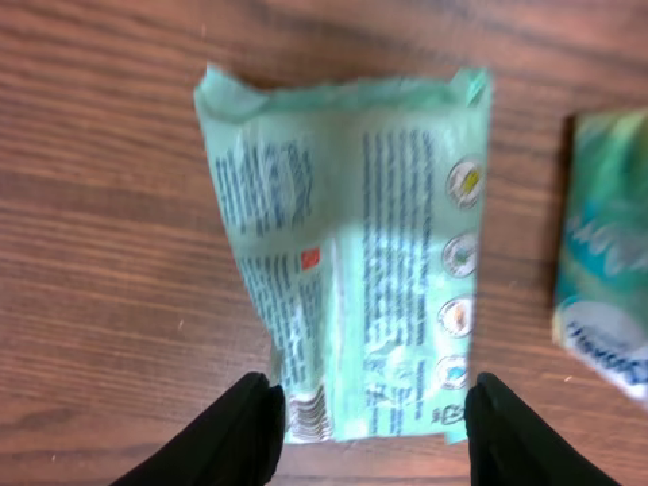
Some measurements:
Input: I want to know how far the green packet @ [351, 243] is from the camera. Report lengths in inches. Answer in JSON.
Output: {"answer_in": 4.8}
Input: What is the depth separation between the spot at [213, 34] and the spot at [112, 428], the farther of the two? Report lengths in inches. Answer in JSON.
Output: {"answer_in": 2.0}
Input: between the spot at [351, 66] and the table @ [61, 272] which is further from camera
Answer in JSON.
Output: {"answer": "table @ [61, 272]"}
Input: Is it the spot at [161, 384] or the spot at [177, 446] that's farther from the camera? Answer in JSON.
Output: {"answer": "spot at [161, 384]"}
Input: How far would I have to move to get from the green packet @ [351, 243] to the spot at [93, 238] in a straight line? Report lengths in inches. Answer in JSON.
Output: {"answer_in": 3.6}
Input: How far away from the viewer does the spot at [93, 238] sit? Report lengths in inches. Answer in JSON.
Output: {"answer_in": 6.1}
